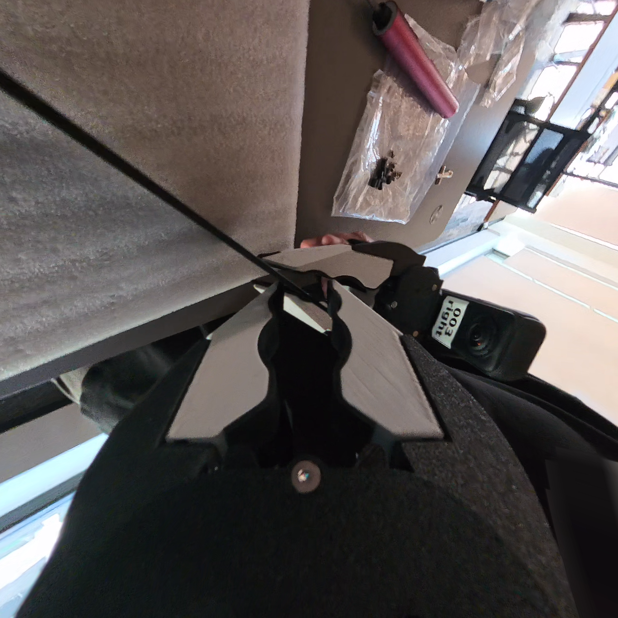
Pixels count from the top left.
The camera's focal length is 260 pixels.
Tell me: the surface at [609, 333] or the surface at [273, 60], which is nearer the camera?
That would be the surface at [273, 60].

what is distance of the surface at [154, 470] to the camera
I'd estimate 56 mm.

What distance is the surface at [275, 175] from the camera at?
Approximately 218 mm.

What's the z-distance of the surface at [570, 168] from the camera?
Around 2828 mm.

